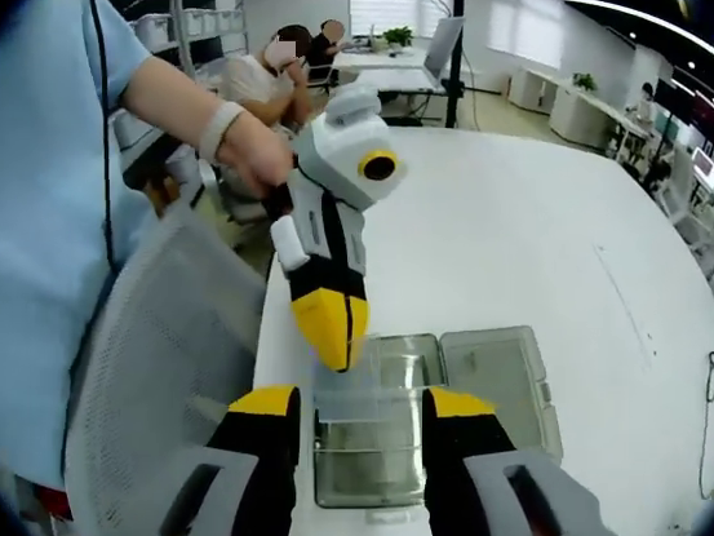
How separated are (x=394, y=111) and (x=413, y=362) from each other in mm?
2854

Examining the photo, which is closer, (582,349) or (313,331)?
(313,331)

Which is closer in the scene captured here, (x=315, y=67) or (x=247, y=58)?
(x=247, y=58)

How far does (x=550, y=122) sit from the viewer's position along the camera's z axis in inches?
103.87

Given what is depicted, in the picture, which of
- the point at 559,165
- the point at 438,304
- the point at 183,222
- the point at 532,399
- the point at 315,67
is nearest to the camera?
the point at 532,399

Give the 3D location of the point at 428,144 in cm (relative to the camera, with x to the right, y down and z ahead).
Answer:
(17.4, -30.6, 60.8)

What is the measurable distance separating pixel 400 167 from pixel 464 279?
0.702ft

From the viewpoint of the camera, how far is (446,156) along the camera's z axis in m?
0.562

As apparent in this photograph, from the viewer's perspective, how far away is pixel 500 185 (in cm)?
48.8

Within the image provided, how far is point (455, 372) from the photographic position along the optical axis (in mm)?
238

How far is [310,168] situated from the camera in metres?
0.173

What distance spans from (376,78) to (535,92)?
424.2cm

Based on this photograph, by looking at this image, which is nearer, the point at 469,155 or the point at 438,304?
the point at 438,304

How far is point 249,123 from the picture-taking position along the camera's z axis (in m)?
0.213

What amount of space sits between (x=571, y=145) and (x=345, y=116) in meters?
3.945

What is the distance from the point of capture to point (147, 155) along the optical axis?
1.214 m

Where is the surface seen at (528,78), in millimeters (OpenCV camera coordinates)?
(2685, -2993, 2870)

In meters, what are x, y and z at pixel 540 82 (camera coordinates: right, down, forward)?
(2.912, -2.978, 2.848)

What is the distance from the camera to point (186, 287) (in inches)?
10.39

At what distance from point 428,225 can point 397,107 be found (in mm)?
2790

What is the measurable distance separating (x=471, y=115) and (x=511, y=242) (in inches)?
129.51

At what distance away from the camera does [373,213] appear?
43.8 cm

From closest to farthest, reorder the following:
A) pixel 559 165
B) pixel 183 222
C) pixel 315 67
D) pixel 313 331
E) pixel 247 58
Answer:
1. pixel 313 331
2. pixel 183 222
3. pixel 559 165
4. pixel 247 58
5. pixel 315 67
